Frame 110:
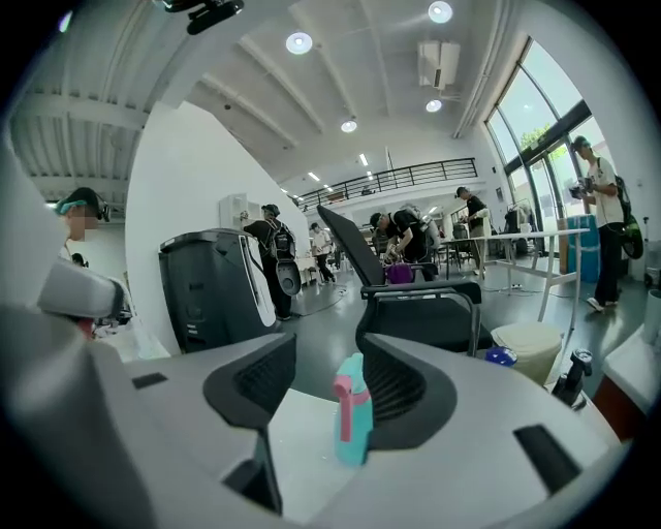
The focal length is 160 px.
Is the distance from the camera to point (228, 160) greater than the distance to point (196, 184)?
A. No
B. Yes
B
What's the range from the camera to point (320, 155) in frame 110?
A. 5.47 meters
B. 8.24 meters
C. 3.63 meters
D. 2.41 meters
A
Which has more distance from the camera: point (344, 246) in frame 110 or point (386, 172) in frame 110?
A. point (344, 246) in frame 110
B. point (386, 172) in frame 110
B
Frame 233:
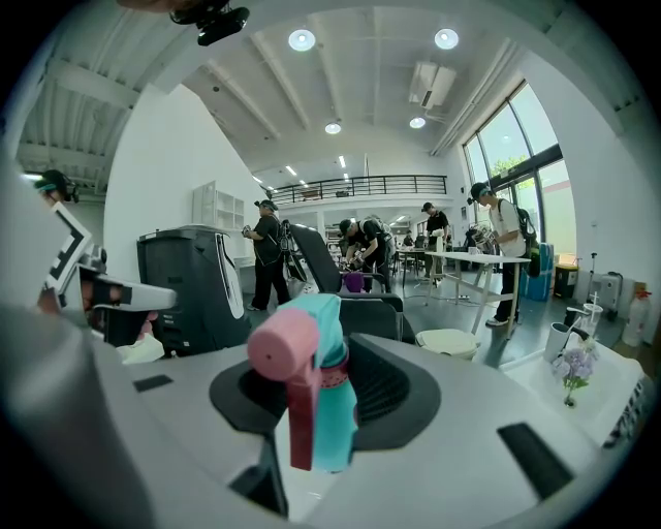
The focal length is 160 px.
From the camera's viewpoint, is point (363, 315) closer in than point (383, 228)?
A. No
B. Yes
B
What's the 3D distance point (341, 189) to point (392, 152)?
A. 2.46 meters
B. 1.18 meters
A
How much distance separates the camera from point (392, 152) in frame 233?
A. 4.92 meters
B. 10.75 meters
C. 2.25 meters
A
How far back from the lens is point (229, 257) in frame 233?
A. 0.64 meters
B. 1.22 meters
B
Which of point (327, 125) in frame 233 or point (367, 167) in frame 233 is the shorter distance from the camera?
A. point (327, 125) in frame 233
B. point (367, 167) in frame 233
A
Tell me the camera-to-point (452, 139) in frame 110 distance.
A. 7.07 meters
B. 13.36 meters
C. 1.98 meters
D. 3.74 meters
D
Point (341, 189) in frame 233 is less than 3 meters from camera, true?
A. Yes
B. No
B
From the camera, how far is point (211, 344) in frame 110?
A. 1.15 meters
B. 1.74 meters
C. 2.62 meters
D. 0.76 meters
D
